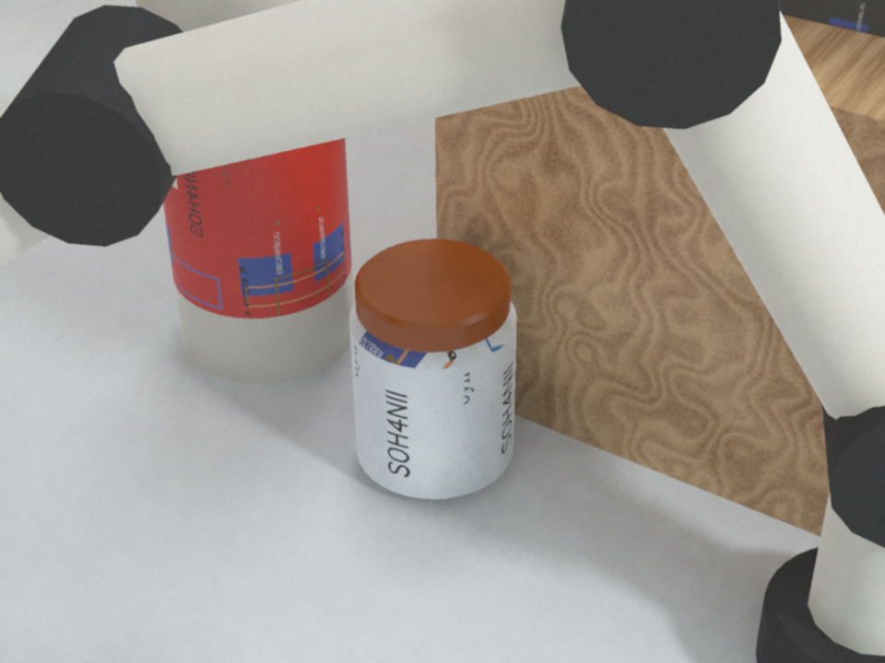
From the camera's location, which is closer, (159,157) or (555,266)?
(159,157)

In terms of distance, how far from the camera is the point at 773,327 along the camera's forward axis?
0.63m

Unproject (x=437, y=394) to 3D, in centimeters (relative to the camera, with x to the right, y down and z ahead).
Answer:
(-0.2, 2.6, 65.0)

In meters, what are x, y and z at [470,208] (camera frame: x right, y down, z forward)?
(0.012, -0.054, 0.687)

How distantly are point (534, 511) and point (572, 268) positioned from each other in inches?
4.29

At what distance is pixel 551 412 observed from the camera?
72.6 cm

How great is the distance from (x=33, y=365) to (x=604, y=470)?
0.29 metres

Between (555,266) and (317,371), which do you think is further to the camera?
(317,371)

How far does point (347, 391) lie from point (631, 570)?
6.85 inches

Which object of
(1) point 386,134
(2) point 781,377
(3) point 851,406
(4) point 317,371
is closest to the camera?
(3) point 851,406

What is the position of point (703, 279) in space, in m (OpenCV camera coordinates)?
(0.106, -0.021, 0.636)

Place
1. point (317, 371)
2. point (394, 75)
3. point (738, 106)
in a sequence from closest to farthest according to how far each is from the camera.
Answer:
point (738, 106)
point (394, 75)
point (317, 371)

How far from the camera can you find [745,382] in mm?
652

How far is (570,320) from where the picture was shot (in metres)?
0.69

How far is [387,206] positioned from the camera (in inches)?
34.97

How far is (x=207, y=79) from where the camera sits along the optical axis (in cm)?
49.8

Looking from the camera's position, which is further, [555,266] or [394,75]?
[555,266]

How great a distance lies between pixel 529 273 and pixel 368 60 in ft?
0.75

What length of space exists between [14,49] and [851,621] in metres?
0.71

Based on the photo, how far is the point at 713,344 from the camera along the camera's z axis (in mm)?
651

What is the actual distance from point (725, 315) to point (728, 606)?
0.393ft

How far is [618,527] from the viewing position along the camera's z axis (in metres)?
0.68

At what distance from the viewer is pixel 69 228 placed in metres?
0.53
